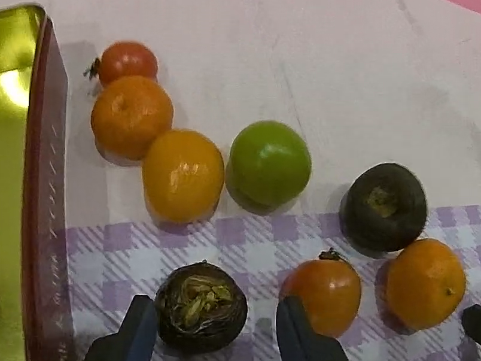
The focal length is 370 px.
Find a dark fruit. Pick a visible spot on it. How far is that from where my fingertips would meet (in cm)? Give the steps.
Where the fingertips would meet: at (217, 308), depth ≈ 13.1 cm
Dark fruit: at (201, 308), depth ≈ 13.2 cm
Ahead = object depth - fingertip depth = 13.2 - 13.1 = 0.1 cm
Right of the fingertips ≈ -0.6 cm
Down from the fingertips ≈ 0.0 cm
Distance = √(ahead² + right² + down²) = √(0.1² + (-0.6)² + 0.0²) = 0.6 cm
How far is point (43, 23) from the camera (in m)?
0.144
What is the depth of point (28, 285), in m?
0.102
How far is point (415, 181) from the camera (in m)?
0.155
